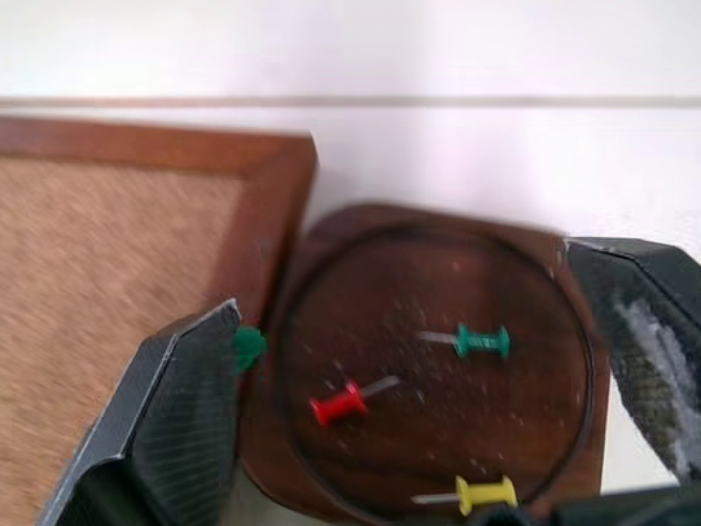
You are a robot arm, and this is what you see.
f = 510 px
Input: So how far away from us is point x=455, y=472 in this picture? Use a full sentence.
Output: Along the camera's viewing axis, point x=455, y=472 is 127 millimeters out.
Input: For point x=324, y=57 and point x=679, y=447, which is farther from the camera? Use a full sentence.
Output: Comparing point x=324, y=57 with point x=679, y=447, the object at greater depth is point x=324, y=57.
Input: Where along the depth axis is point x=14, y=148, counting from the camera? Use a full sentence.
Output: Point x=14, y=148 appears at a camera distance of 176 millimeters.
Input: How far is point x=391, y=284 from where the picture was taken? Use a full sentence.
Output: The z-distance from the camera to point x=391, y=284 is 151 millimeters.
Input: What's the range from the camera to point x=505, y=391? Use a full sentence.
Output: In camera coordinates, point x=505, y=391 has a depth of 136 millimeters.
